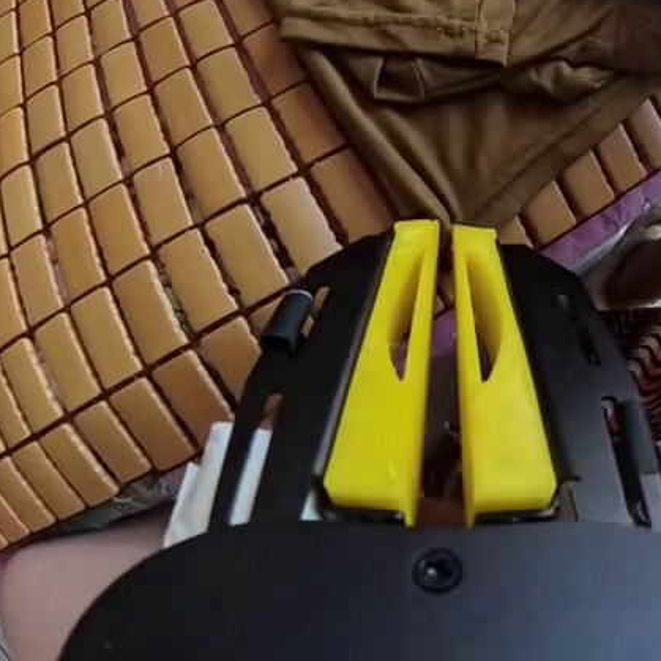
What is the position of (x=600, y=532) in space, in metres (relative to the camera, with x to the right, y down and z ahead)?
(0.033, 0.029, 0.050)

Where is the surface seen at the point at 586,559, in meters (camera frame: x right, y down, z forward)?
(0.030, 0.032, 0.049)

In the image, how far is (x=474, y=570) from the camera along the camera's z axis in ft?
0.171

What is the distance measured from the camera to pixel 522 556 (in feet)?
0.169

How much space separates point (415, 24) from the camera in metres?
0.165

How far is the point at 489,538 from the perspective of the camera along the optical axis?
54 millimetres

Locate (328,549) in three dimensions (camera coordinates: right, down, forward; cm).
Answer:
(-0.2, 3.0, 5.8)

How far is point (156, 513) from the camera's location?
253 millimetres

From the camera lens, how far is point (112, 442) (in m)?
0.206

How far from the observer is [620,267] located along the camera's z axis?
0.615 meters

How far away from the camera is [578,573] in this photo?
4.8 cm

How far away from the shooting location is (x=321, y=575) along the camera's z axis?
0.056m
